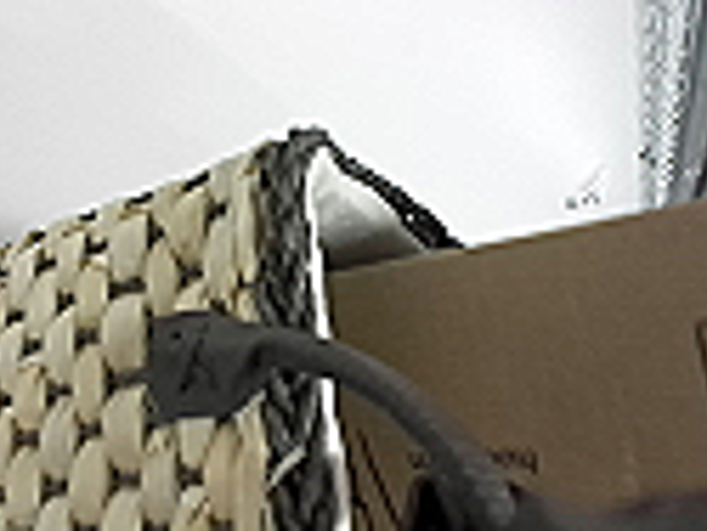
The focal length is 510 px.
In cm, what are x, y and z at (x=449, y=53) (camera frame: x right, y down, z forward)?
(13.7, -30.1, 72.5)

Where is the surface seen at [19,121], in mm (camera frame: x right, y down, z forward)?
(-287, -124, 442)

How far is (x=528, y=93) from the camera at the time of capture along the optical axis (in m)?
0.929

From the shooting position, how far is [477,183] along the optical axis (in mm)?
1044

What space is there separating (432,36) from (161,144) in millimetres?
384

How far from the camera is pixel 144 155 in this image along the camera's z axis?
536mm

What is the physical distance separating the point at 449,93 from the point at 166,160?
0.443m

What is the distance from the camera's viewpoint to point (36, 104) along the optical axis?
17.37 inches

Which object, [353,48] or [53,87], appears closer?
[53,87]

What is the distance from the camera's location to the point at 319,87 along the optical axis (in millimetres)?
623

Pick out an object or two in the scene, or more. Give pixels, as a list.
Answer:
- box [602, 353]

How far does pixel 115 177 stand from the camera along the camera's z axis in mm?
533

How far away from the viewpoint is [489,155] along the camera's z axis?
3.250 feet

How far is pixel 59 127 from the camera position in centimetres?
46.5

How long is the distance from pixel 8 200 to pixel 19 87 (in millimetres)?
112

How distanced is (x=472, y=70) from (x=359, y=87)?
22.0 centimetres
